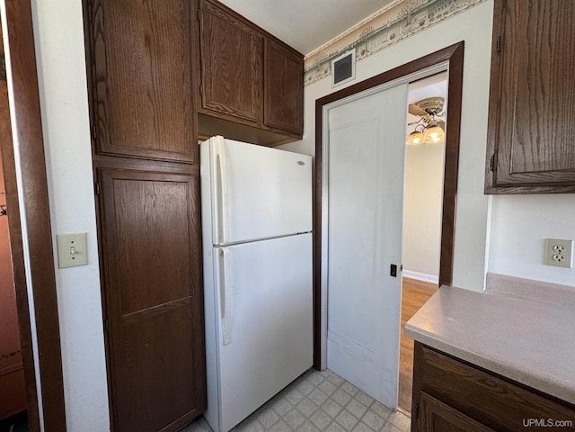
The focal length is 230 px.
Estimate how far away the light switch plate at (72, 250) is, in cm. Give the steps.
Endpoints: (72, 233), (72, 267)
Actual size ≈ 13.9 cm
Apparent size = 267 - 233 = 34 px
Depth = focal length * actual size / apparent size = 230 * 13.9 / 34 = 94.0 cm
